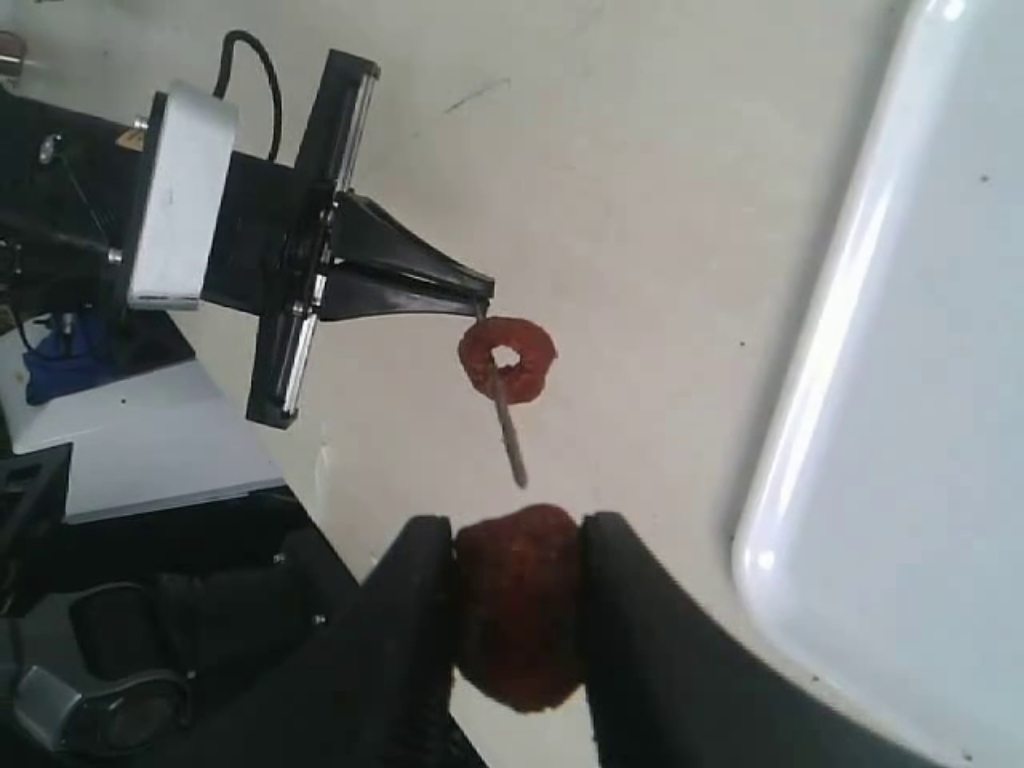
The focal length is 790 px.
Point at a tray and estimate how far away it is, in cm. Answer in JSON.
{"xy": [896, 482], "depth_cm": 28.1}
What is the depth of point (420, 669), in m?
0.087
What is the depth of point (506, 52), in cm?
44.5
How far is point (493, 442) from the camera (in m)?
0.448
